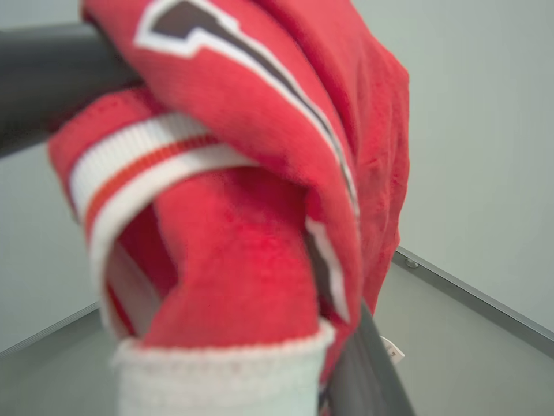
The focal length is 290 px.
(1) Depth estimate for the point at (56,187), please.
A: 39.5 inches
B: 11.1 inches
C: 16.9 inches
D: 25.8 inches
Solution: C: 16.9 inches
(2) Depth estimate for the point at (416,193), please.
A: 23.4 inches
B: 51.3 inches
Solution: A: 23.4 inches
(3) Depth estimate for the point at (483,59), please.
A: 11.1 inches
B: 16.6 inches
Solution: B: 16.6 inches
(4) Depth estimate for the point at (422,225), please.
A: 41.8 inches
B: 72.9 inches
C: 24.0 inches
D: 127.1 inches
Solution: C: 24.0 inches
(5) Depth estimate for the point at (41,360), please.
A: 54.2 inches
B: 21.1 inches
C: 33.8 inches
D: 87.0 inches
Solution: B: 21.1 inches
